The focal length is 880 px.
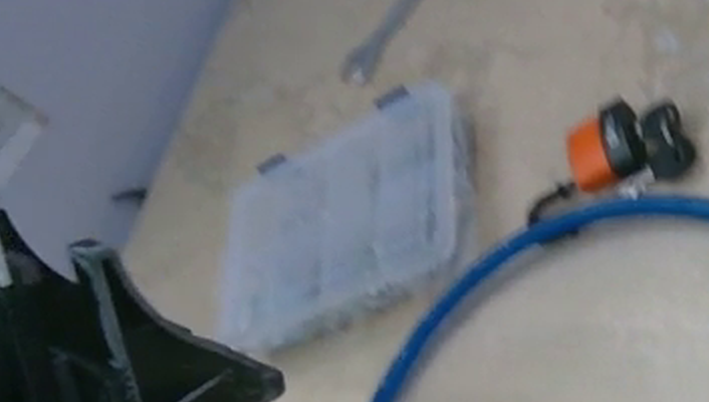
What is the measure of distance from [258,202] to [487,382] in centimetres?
26.1

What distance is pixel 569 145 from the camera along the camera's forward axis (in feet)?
1.682

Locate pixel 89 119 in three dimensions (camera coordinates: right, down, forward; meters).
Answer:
(-0.240, -0.074, 0.898)

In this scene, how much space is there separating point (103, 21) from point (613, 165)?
0.587 meters

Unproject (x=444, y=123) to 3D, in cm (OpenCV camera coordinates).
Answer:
(6.0, -5.0, 57.4)

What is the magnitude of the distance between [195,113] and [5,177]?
0.536 meters

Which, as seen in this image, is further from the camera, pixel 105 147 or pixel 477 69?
pixel 105 147

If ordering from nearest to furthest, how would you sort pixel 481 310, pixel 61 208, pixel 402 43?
pixel 481 310, pixel 402 43, pixel 61 208

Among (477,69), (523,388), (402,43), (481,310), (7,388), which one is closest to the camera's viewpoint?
(7,388)

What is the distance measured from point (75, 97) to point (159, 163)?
0.303 ft

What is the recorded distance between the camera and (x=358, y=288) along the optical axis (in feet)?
1.814

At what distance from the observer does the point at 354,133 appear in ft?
2.087

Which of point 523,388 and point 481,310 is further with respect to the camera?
point 481,310

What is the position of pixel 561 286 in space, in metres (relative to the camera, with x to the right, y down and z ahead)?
(0.119, 0.049, 0.493)

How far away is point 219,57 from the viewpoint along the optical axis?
3.017 feet

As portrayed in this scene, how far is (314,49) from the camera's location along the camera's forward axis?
0.805 metres

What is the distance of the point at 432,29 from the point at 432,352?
0.904 ft

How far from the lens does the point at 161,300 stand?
2.596 feet

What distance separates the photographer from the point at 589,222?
489 millimetres

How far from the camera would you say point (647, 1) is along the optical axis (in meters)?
0.547

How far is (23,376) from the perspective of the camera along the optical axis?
1.235 ft

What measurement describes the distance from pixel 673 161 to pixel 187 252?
463 millimetres

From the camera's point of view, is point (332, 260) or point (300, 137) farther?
point (300, 137)
